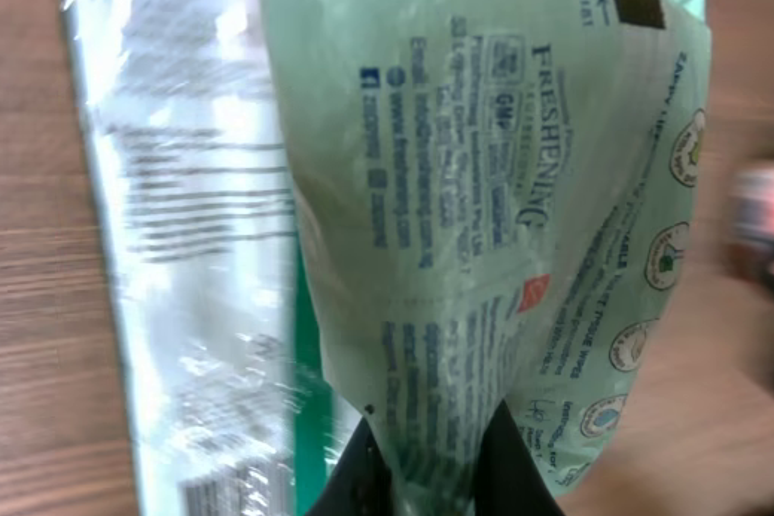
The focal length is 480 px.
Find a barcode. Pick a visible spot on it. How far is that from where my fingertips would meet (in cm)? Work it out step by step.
Where the fingertips would meet: at (430, 428), depth ≈ 9.5 cm
Barcode: at (243, 494), depth ≈ 16.9 cm
Forward = object depth - fingertip depth = 16.9 - 9.5 = 7.4 cm
Right of the fingertips ≈ -6.7 cm
Down from the fingertips ≈ 5.0 cm
Straight-line distance = √(forward² + right² + down²) = √(7.4² + (-6.7)² + 5.0²) = 11.2 cm
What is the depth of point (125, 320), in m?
0.13
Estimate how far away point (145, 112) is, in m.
0.12
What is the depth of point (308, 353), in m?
0.17
